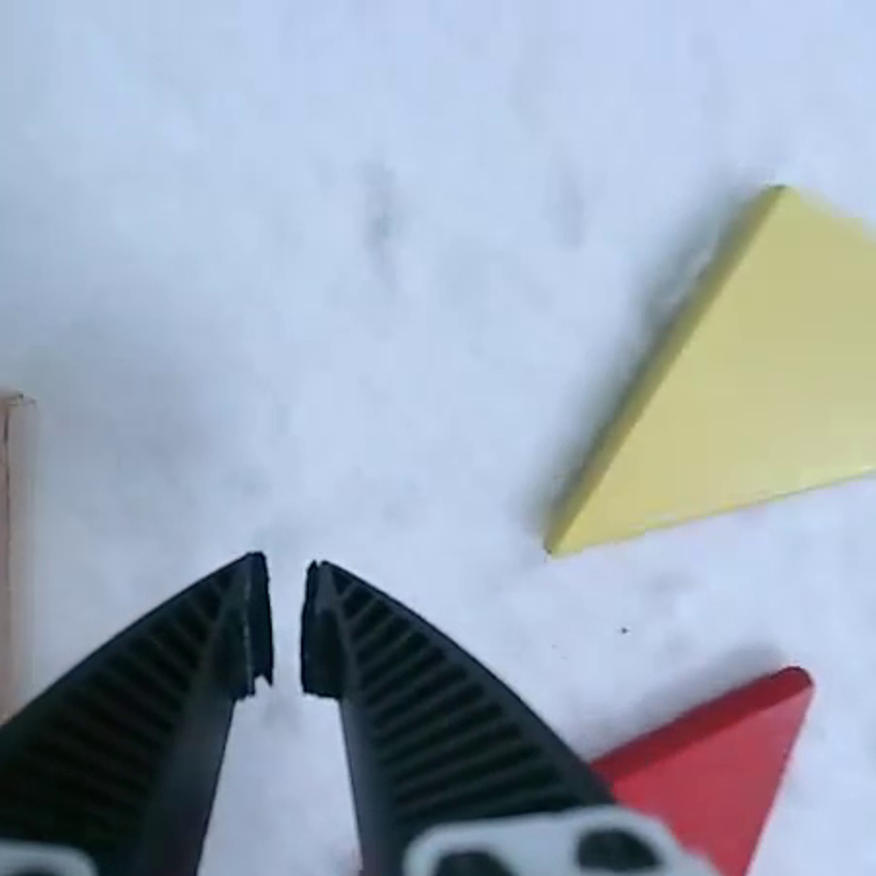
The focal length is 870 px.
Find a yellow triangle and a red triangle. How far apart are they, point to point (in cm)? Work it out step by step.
Yellow triangle: at (783, 383), depth ≈ 14.6 cm
Red triangle: at (706, 772), depth ≈ 16.0 cm
Offset across the image ≈ 7.0 cm
Depth offset = 16.0 - 14.6 = 1.4 cm
Straight-line distance = √(offset across the image² + depth offset²) = √(7.0² + 1.4²) = 7.1 cm
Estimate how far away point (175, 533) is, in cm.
16.9
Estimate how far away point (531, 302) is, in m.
0.15
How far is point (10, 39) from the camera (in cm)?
15.3
